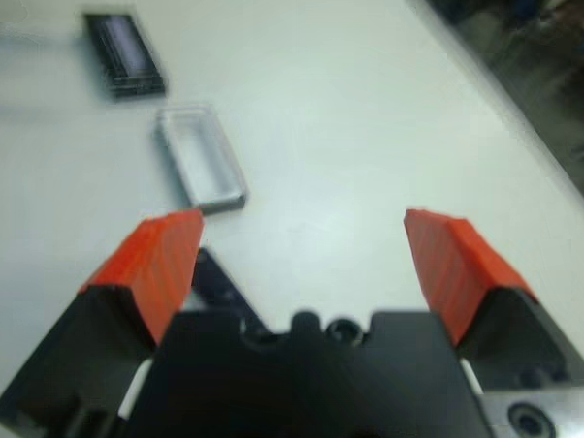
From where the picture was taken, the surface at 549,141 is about 225 centimetres away.
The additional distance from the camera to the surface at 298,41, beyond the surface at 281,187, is 13 centimetres.
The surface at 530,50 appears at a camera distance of 276 centimetres.
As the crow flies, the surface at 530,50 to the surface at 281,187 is 370 centimetres.
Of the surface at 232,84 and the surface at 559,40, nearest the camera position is the surface at 232,84.
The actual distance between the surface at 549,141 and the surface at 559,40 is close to 118 centimetres.
